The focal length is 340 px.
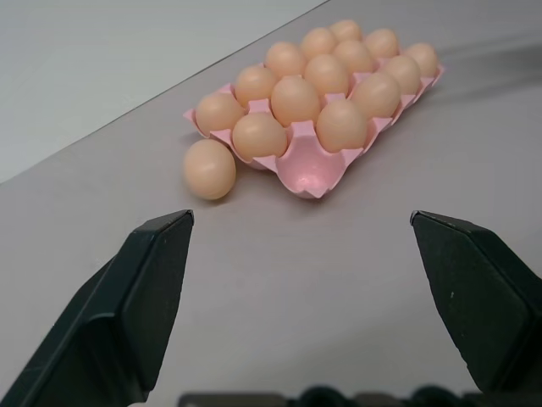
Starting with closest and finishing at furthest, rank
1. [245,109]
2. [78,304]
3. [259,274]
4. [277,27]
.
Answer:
1. [78,304]
2. [259,274]
3. [245,109]
4. [277,27]

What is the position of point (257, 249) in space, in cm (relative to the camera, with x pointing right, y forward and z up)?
(-0.9, 21.6, -2.9)

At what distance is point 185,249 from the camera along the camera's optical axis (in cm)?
9.2

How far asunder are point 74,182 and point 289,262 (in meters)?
0.175

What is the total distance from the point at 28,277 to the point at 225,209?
128mm

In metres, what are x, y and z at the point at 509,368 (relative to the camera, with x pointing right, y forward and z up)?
(0.046, 0.064, -0.032)

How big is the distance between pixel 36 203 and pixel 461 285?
0.878 ft

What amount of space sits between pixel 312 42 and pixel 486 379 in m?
0.316

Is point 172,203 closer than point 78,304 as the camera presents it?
No

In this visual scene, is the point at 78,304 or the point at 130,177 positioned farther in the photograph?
the point at 130,177

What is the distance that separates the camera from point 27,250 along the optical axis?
8.39 inches

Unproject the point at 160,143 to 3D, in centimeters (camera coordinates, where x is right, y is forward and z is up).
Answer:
(-9.4, 28.3, 5.2)

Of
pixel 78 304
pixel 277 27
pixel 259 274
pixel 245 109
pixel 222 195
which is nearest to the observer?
pixel 78 304

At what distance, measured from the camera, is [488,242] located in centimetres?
7.5

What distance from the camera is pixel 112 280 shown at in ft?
0.208

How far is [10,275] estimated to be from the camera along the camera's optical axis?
0.202 metres

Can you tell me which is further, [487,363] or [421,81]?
[421,81]

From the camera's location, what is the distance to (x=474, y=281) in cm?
7.4

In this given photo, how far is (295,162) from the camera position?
247 millimetres

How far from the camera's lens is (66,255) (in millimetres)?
211

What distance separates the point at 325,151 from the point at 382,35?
16.6 centimetres

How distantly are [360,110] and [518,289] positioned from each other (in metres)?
0.209

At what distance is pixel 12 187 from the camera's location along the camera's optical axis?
24.7 cm
